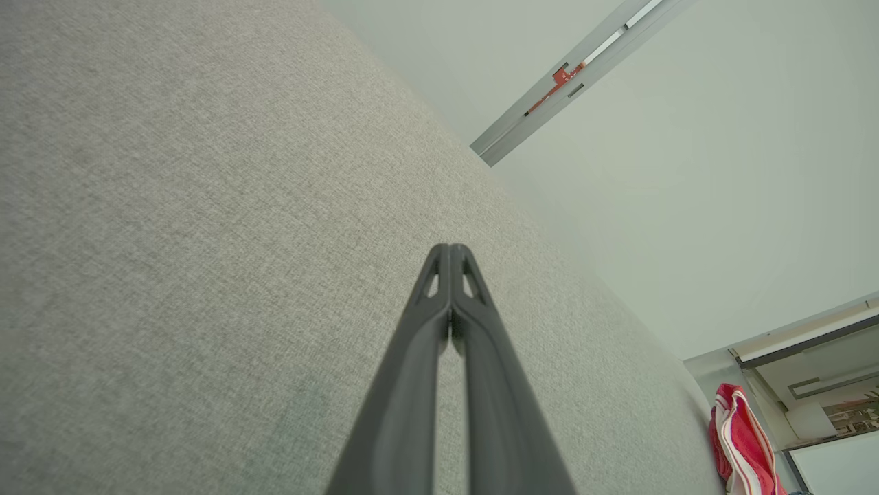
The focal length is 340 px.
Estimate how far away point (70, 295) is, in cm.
11.2
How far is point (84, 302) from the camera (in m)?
0.114
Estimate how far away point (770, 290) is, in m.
0.862
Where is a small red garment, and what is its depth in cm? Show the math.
Pixel: (741, 439)
Edge pixels: (712, 452), (766, 435)
Size in the image = √((766 - 712)² + (452 - 435)²) = 57 px
True size ≈ 7.6 cm
Distance from the camera = focal length · true size / size in the image = 340 · 7.6 / 57 = 45.3 cm
